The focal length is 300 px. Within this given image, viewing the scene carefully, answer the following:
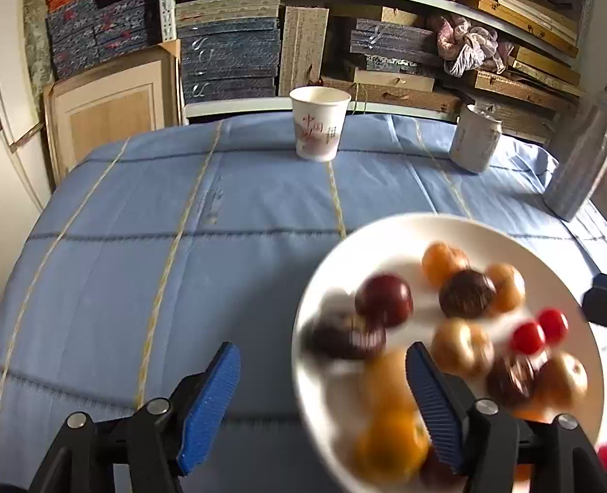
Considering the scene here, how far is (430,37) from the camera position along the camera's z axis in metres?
0.925

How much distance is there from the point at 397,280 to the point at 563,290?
0.586ft

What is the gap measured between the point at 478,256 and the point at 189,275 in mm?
255

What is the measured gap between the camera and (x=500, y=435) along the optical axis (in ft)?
0.174

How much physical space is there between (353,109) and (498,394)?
119.2cm

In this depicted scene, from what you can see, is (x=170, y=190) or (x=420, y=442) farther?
(x=170, y=190)

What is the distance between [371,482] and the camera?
0.112 metres

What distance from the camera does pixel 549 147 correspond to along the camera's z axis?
125.0 centimetres

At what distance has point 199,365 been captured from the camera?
0.185 metres

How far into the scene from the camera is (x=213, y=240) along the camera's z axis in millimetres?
267

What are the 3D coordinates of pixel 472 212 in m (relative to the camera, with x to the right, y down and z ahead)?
(0.199, -0.045, 0.315)

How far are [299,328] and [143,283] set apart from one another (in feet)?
0.497

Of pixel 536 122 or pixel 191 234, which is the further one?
pixel 536 122

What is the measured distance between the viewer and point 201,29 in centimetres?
86.8

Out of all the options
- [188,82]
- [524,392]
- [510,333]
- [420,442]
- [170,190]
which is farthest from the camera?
[188,82]

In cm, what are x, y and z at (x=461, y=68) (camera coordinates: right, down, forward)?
(59.9, -72.0, 90.8)

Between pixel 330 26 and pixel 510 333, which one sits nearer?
pixel 510 333

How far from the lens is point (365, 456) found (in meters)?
0.115

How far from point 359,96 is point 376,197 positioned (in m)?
0.969

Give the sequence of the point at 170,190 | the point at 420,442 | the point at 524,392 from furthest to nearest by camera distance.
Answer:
1. the point at 170,190
2. the point at 524,392
3. the point at 420,442

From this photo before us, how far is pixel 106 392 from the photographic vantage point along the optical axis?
162 mm

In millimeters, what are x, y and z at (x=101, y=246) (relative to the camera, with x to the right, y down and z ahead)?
(-207, -5, 258)

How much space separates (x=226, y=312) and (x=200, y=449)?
151mm
